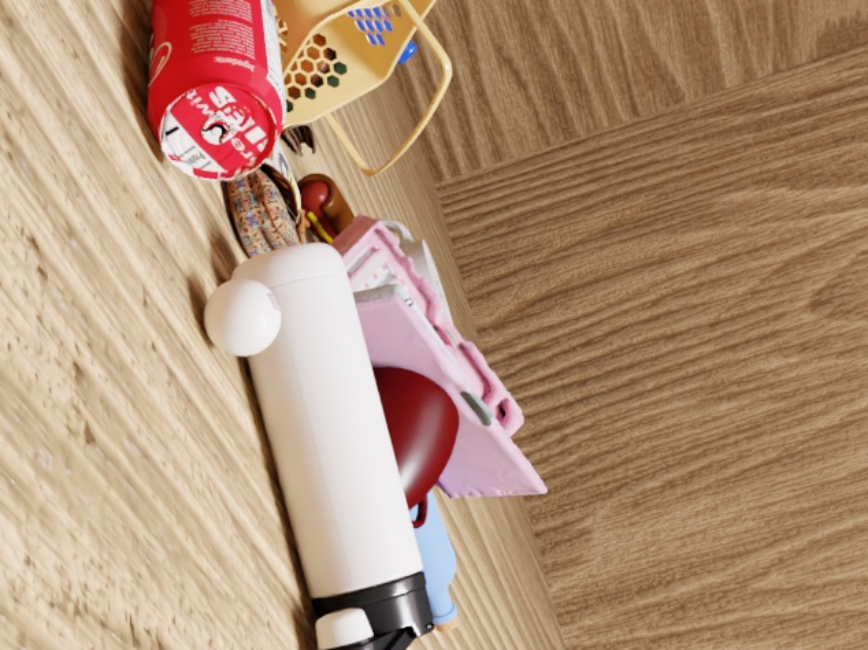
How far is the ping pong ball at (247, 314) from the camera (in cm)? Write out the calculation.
Opposite edges: (242, 279), (242, 358)
True size: about 4.1 cm
Size in the image = 358 - 279 = 79 px
Focal length: about 1260 px
Distance = focal length * true size / size in the image = 1260 * 4.1 / 79 = 65.4 cm
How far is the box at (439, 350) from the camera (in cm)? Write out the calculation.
Opposite edges: (357, 216), (505, 495)
True size: about 22.9 cm
Size in the image = sqrt((505 - 357)^2 + (495 - 216)^2) = 316 px
Distance = focal length * true size / size in the image = 1260 * 22.9 / 316 = 91.3 cm
